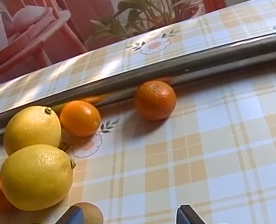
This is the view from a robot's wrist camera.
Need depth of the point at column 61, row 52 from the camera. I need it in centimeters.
77.0

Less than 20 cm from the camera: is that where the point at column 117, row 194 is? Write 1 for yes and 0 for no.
0

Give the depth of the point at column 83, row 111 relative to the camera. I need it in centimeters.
29.8

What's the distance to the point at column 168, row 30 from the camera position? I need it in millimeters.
423

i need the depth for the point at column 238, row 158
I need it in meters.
0.232

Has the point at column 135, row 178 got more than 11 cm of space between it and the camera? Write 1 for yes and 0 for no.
1

